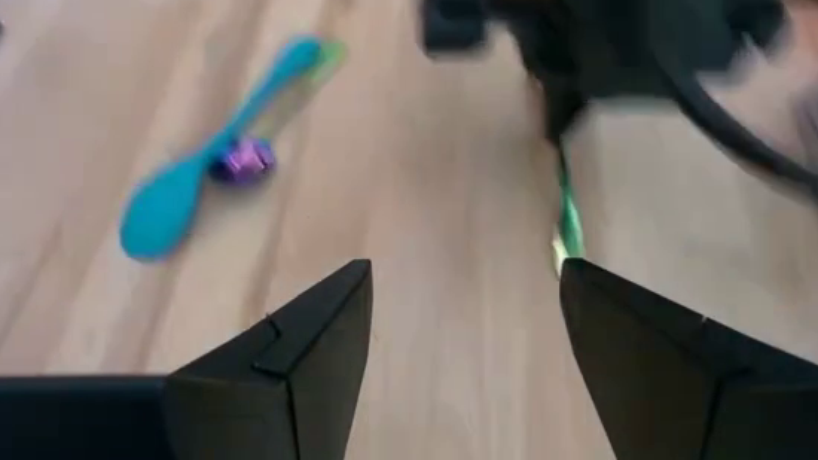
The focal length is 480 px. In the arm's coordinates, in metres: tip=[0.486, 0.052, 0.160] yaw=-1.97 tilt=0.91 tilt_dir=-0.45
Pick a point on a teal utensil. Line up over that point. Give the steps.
Teal utensil: pixel (159, 212)
Spot straight below the gripper: (420, 388)
Gap right in the image ≈ -0.134 m
Gap up in the image ≈ 0.079 m
Image right, in the arm's axes = (cos(yaw), sin(yaw)) = (cos(-1.97), sin(-1.97)) = (-0.389, -0.921)
Image up, in the arm's axes = (-sin(yaw), cos(yaw)) = (0.921, -0.389)
Move = gap right · image right + gap up · image up = -0.134 · (-0.389, -0.921) + 0.079 · (0.921, -0.389) = (0.125, 0.093) m
Target = tip + move = (0.486, 0.052) + (0.125, 0.093) = (0.611, 0.145) m
Distance to move = √(0.125² + 0.093²) = 0.156 m
Lined up before moving (within 0.02 m)? 0.156 ≥ 0.02, so no
